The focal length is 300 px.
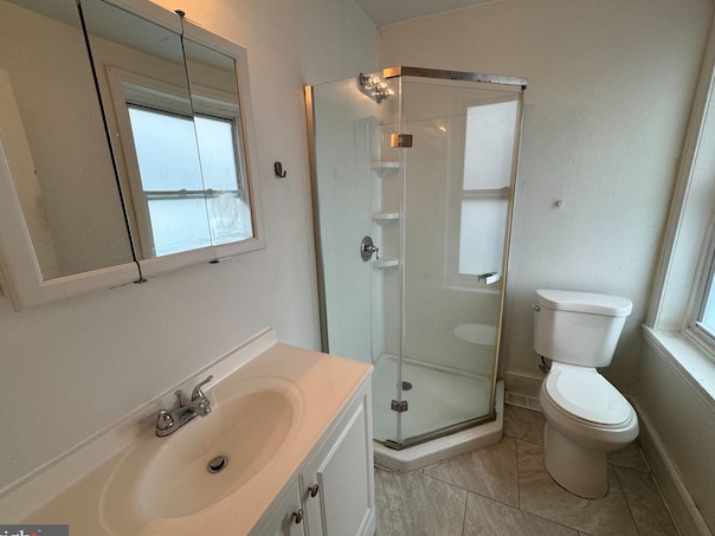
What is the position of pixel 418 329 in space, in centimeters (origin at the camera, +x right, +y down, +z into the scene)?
(43, 44, 215)

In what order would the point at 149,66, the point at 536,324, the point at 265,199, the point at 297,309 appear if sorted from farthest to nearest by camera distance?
the point at 536,324 → the point at 297,309 → the point at 265,199 → the point at 149,66

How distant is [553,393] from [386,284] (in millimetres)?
1082

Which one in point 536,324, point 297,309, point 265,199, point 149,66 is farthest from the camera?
point 536,324

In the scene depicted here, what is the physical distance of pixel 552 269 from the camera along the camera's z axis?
1.89 metres

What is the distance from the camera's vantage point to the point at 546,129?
175cm

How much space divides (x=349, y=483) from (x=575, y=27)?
7.76 feet

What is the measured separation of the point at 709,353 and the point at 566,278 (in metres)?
0.66

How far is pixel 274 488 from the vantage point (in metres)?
0.65

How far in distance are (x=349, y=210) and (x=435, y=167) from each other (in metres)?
0.60

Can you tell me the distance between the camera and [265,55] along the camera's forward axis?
114 cm

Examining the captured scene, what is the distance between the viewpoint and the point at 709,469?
3.90 ft

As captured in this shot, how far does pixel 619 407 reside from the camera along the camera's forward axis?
4.54ft

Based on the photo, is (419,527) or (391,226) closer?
(419,527)

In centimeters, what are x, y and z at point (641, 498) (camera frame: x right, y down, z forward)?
(133, 108, 143)

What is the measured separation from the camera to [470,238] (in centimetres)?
196

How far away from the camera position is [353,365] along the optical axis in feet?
3.61

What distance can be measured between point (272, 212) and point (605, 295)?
1894mm

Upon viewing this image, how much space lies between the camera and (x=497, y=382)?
2141 mm

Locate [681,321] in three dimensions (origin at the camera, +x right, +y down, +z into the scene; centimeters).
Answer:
(174, 29, 165)

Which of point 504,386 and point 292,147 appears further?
point 504,386

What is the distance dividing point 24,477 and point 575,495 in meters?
2.04

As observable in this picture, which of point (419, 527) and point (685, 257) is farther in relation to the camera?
point (685, 257)
